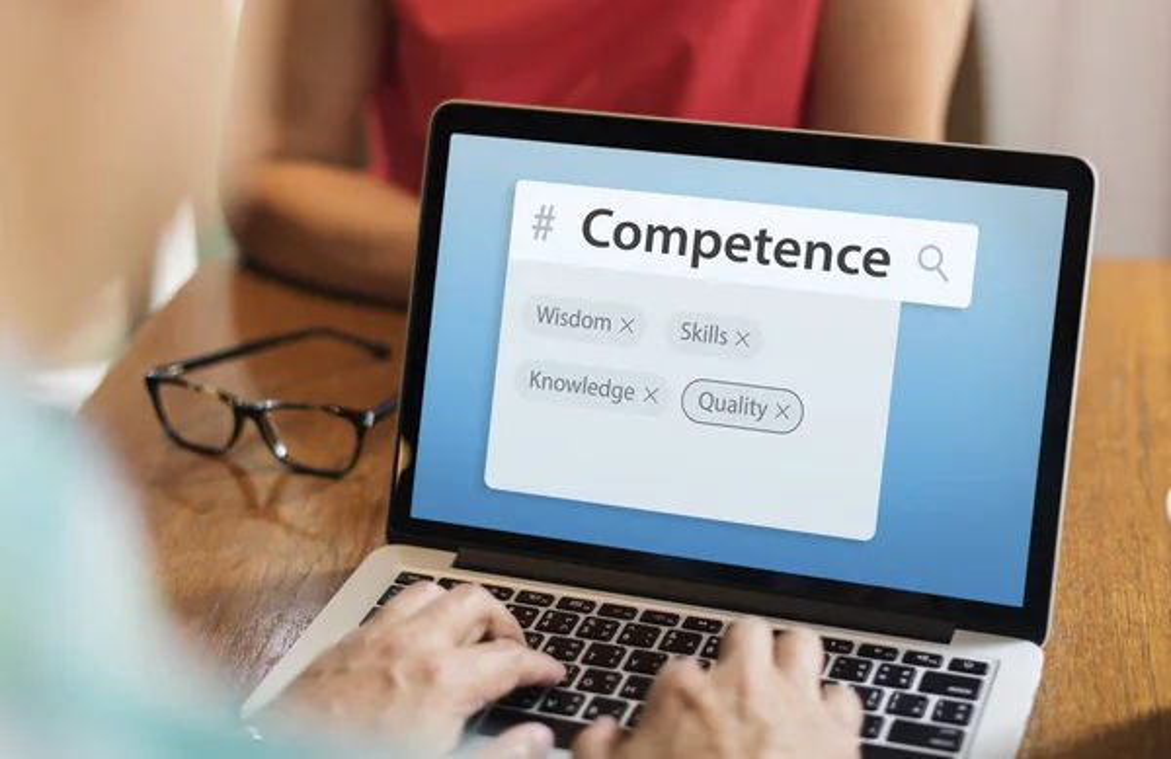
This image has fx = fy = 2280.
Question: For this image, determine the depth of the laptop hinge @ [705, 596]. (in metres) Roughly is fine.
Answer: 1.02

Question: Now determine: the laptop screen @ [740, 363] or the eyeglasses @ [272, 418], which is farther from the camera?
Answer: eyeglasses

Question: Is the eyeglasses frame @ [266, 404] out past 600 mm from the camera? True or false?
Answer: True

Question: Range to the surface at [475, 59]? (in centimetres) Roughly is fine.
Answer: 159

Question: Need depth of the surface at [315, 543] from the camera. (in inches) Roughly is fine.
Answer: 44

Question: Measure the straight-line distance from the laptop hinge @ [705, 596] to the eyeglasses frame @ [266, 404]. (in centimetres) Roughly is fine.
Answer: 30

